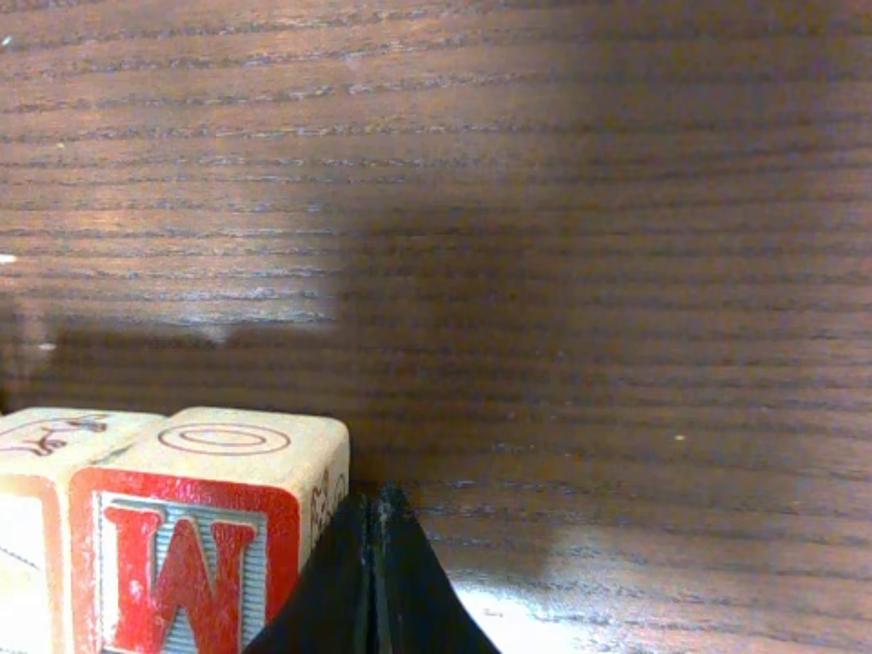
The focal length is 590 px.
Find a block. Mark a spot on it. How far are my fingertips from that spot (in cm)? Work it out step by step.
Where the fingertips would meet: at (355, 540), depth ~ 9.5 cm
Block: at (202, 511), depth ~ 7.4 cm
Forward = object depth - fingertip depth = 7.4 - 9.5 = -2.1 cm
Right of the fingertips ~ -1.9 cm
Down from the fingertips ~ -1.1 cm
Distance = sqrt(forward**2 + right**2 + down**2) = sqrt((-2.1)**2 + (-1.9)**2 + (-1.1)**2) = 3.0 cm
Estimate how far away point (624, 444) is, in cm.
9.0
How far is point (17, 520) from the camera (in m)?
0.078
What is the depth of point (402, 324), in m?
0.094
